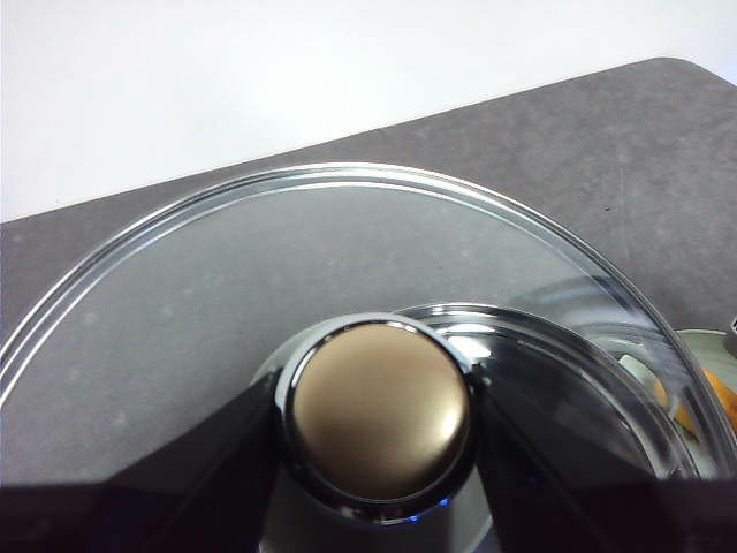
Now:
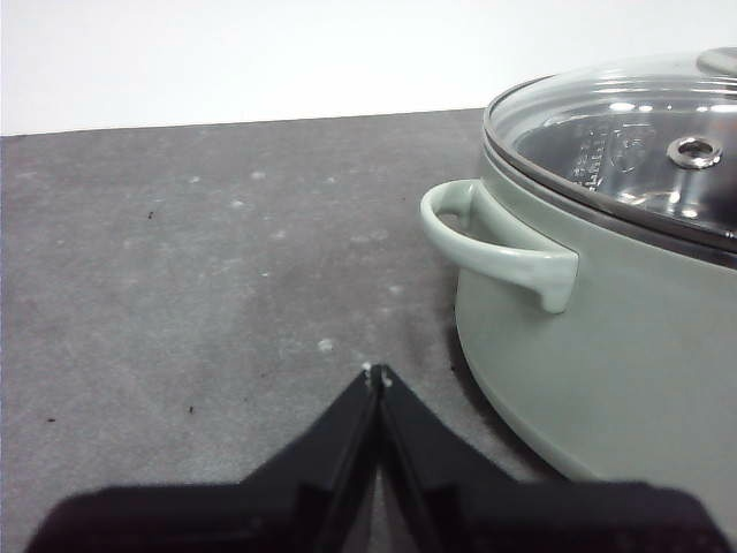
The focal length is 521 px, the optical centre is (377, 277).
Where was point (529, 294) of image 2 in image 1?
out of view
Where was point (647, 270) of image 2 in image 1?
out of view
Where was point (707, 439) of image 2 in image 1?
out of view
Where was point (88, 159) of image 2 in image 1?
out of view
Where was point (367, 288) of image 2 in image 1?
hidden
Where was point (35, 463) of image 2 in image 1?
out of view
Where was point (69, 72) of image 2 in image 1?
out of view
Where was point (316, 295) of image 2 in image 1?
hidden
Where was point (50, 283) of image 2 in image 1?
out of view
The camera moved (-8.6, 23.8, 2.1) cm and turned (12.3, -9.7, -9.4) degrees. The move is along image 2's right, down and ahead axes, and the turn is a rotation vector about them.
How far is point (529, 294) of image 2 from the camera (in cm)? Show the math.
Same point in image 1: out of view, so can't triangulate
Depth: about 20.4 cm
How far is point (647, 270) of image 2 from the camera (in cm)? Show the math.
Same point in image 1: out of view, so can't triangulate
Depth: about 16.4 cm
